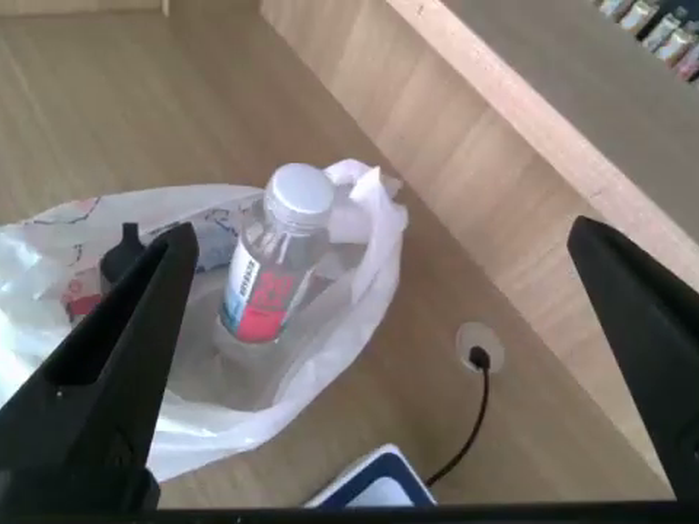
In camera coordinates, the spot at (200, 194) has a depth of 15 in.
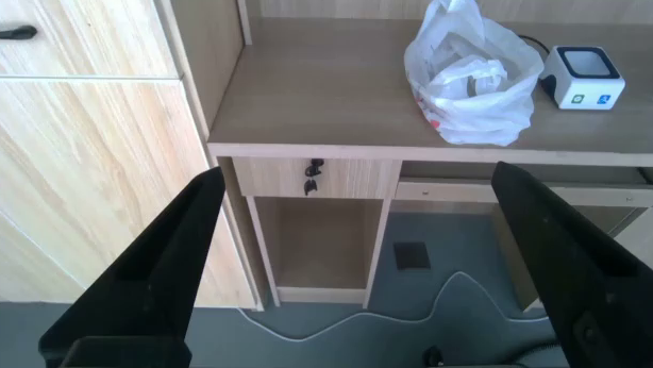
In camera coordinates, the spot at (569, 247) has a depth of 3 in.
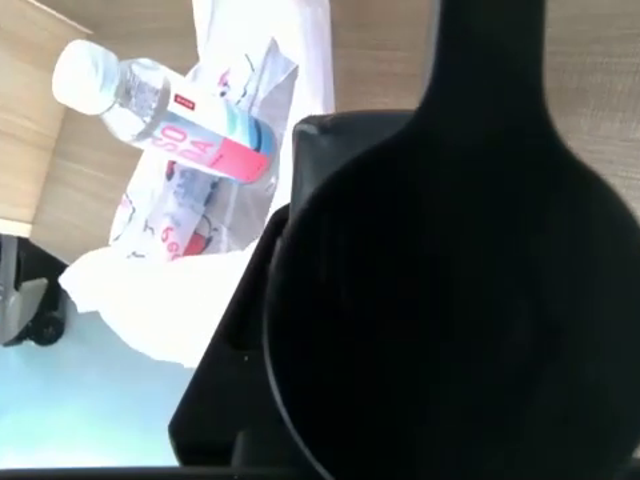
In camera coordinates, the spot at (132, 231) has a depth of 17 in.
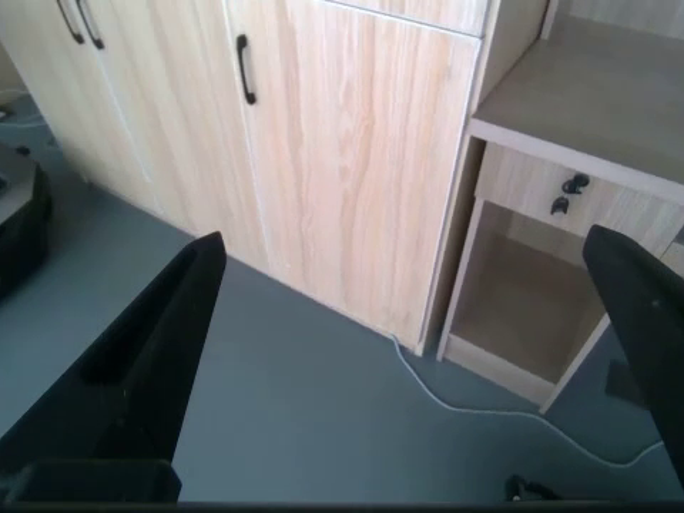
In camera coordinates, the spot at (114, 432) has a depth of 3 in.
